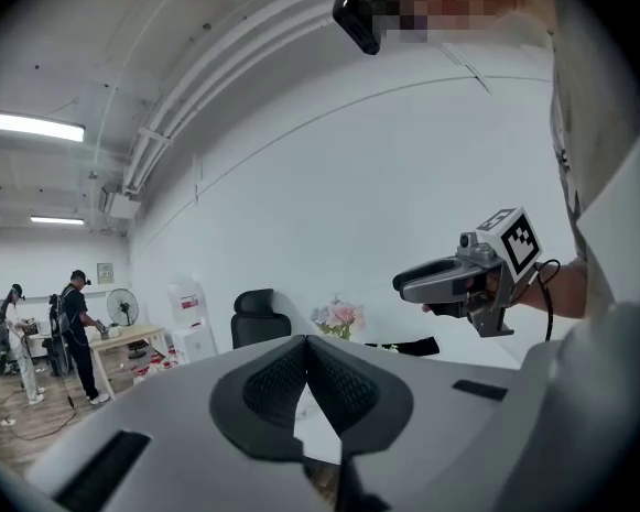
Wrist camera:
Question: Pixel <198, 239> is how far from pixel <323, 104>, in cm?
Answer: It's about 153.4 cm.

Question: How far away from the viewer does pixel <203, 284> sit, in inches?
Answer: Pixel <203, 284> sits about 52.5 in away.

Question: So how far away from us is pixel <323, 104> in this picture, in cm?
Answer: Depth: 88.1 cm.

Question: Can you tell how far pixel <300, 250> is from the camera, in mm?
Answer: That's 949 mm.

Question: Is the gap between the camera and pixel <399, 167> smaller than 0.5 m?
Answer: no

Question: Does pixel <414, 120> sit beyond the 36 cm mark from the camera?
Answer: yes

